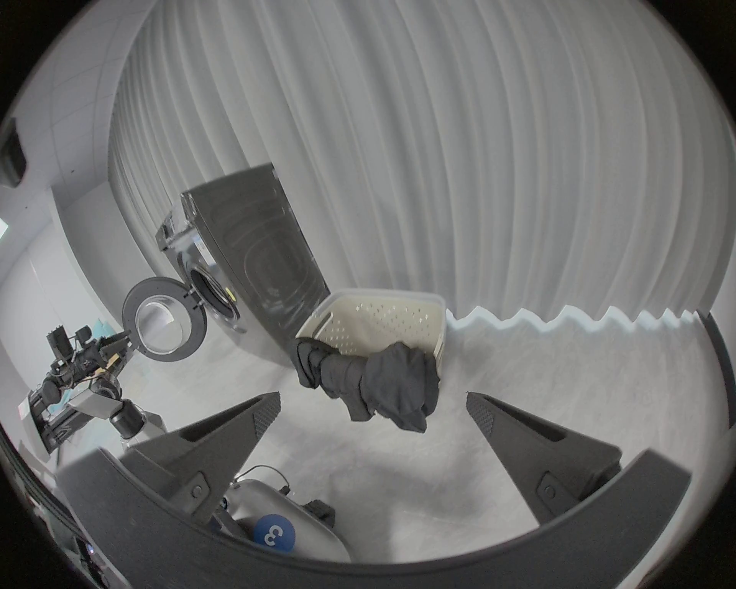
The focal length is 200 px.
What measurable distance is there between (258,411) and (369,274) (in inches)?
33.80

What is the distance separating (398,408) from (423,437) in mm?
293

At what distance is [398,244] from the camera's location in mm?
768

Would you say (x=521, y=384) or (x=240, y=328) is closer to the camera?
(x=521, y=384)

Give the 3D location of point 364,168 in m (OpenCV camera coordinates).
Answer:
(-0.016, -0.455, 0.648)

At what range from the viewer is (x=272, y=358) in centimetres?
94.0

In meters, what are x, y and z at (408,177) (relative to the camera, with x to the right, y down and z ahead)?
(0.129, -0.376, 0.579)

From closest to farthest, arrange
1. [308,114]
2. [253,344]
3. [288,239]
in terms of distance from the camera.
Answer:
[308,114] → [288,239] → [253,344]

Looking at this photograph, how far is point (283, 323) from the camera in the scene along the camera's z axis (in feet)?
2.58

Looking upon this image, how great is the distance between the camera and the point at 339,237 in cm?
92.1

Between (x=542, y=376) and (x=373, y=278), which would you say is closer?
(x=542, y=376)

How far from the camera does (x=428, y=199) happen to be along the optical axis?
61.4 centimetres

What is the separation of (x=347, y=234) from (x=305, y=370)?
1.779 ft

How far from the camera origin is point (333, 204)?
718mm

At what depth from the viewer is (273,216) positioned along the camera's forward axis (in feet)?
2.39

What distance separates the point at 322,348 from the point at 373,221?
1.771ft

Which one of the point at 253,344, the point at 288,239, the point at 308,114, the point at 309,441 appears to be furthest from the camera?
the point at 253,344

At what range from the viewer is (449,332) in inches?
33.81

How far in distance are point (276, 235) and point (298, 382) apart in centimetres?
66.5

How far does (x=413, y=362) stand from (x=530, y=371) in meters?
0.58

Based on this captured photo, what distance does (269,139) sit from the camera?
2.031ft

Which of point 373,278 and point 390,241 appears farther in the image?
point 373,278

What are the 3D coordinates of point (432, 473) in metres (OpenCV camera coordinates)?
(0.190, 0.530, 0.448)
